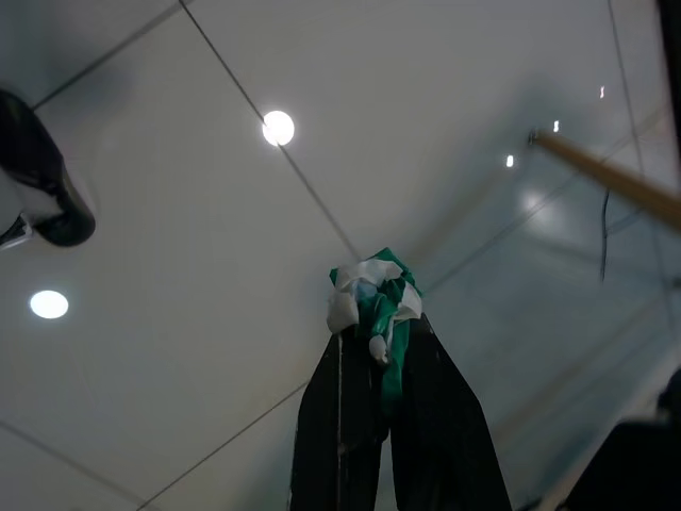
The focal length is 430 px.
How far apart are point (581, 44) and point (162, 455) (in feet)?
3.534

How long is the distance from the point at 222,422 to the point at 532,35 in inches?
35.59

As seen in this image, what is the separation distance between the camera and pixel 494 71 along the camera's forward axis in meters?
0.779

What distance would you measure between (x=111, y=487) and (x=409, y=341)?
88.3 centimetres

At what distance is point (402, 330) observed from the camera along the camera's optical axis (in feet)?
0.270

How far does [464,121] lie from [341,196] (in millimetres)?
273

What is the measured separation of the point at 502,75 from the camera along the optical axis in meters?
0.785

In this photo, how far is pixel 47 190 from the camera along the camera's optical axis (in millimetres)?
519

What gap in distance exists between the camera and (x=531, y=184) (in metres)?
0.858

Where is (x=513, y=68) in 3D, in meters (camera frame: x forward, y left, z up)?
(0.788, -0.317, 0.334)

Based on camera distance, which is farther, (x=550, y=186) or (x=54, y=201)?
(x=550, y=186)

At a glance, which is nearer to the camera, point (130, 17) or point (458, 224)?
point (130, 17)

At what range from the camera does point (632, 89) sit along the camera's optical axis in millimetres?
864

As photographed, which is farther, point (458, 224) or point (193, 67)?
point (458, 224)

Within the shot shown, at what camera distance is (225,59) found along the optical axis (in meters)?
0.596

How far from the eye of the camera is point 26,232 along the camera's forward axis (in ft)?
1.889

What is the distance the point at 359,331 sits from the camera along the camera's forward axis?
8.5 centimetres

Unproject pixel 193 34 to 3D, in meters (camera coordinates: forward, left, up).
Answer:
(0.574, 0.197, 0.289)

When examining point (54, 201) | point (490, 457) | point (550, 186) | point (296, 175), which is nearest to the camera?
point (490, 457)

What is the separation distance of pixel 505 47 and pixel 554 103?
15.2 cm

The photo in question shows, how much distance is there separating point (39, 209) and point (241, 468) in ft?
1.964

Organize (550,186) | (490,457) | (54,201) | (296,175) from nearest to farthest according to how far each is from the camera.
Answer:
(490,457)
(54,201)
(296,175)
(550,186)

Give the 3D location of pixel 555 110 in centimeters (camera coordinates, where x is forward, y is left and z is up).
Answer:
(83.2, -41.7, 27.2)
